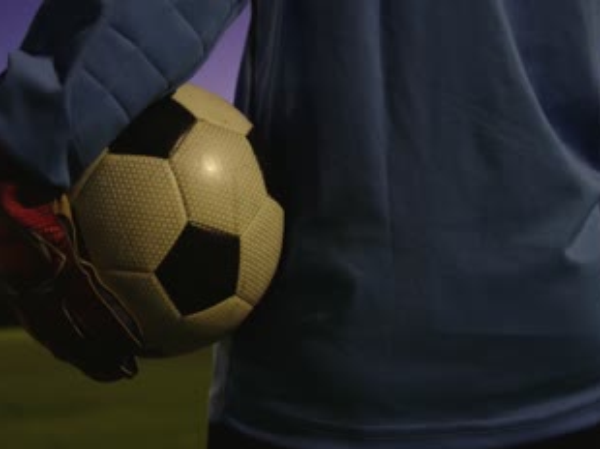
Please compute the straight-line distance between the soccer ball near [180, 221] and the red goalkeeper glove near [47, 268]. Measure in metres. Reply in plain English.
Answer:
Between the soccer ball near [180, 221] and the red goalkeeper glove near [47, 268], the distance is 0.121m.
Please work out how wide the soccer ball near [180, 221] is. Measure in metres. Reply in plain English.
Answer:
The true width of the soccer ball near [180, 221] is 0.213m.
What's the depth to the red goalkeeper glove? Measure in metres. Reply in plain English.
Answer:
Judging by eye, the red goalkeeper glove is 1.097m from the camera.
Checking: how far is the soccer ball near [180, 221] from my camera right now? Measure in metres. Reply in plain English.
Answer:
Relative to the camera, the soccer ball near [180, 221] sits at a depth of 1.143m.
